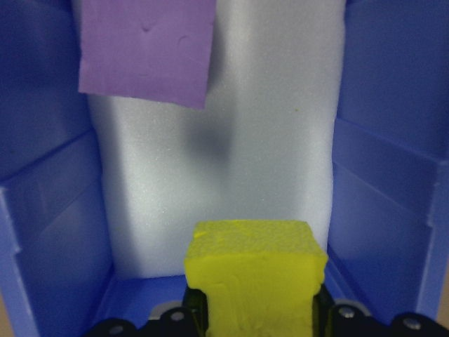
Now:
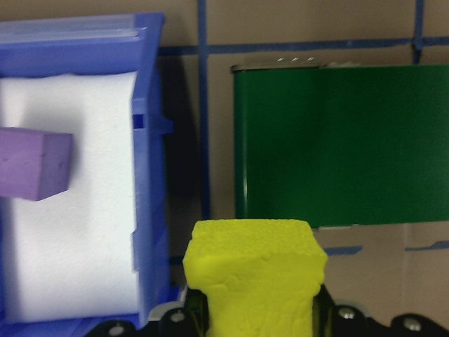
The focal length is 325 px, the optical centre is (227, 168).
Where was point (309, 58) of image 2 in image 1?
out of view
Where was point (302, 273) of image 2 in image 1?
moved
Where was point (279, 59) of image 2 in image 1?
out of view
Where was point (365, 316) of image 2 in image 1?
on the gripper
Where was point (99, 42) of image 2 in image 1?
out of view
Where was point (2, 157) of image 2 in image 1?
[142, 27]
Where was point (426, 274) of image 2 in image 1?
out of view
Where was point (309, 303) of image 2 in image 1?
moved
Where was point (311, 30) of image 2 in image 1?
out of view
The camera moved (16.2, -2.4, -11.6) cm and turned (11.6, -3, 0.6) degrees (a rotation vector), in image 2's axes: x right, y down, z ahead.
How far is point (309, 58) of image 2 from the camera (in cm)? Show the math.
Same point in image 1: out of view, so can't triangulate
Depth ~ 36.5 cm
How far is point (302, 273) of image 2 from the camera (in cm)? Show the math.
Same point in image 1: it moved, so can't triangulate
Depth ~ 13.2 cm
